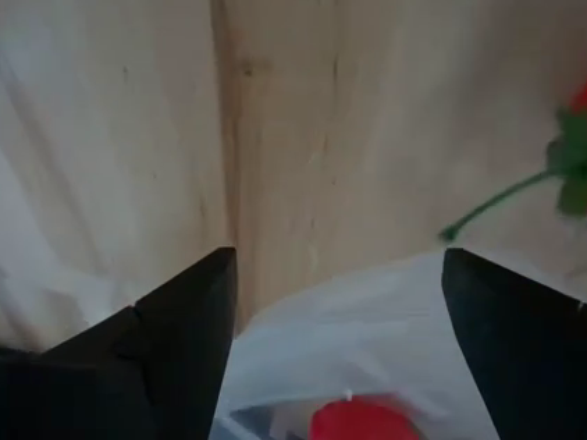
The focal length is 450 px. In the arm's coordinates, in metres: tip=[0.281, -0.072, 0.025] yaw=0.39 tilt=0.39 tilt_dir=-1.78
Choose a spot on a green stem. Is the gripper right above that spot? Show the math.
Green stem: pixel (579, 162)
Spot straight below the gripper: (361, 177)
Gap right in the picture ≈ 0.048 m
Gap up in the picture ≈ 0.027 m
Picture right, in the arm's axes = (cos(yaw), sin(yaw)) = (cos(0.39), sin(0.39)) = (0.925, 0.380)
Picture up, in the arm's axes = (-sin(yaw), cos(yaw)) = (-0.380, 0.925)
Move = gap right × picture right + gap up × picture up = 0.048 × (0.925, 0.380) + 0.027 × (-0.380, 0.925) = (0.034, 0.043) m
Goal = tip + move = (0.281, -0.072) + (0.034, 0.043) = (0.315, -0.029) m
Distance to move = √(0.034² + 0.043²) = 0.055 m
Lined up (within 0.02 m)? 0.055 ≥ 0.02, so no
